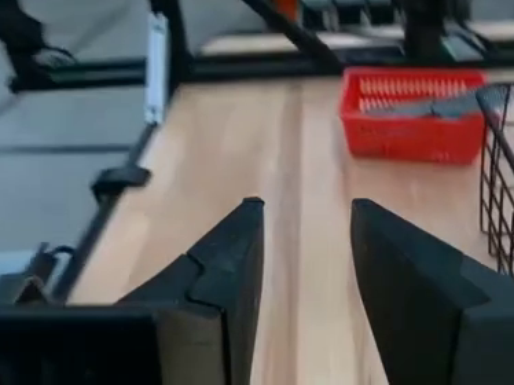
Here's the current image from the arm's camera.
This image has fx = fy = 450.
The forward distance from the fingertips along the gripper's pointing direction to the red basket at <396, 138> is 32.6 cm.
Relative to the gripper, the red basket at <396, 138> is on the right.
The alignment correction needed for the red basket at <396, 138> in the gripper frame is 12.3 cm to the right and 10.0 cm down.
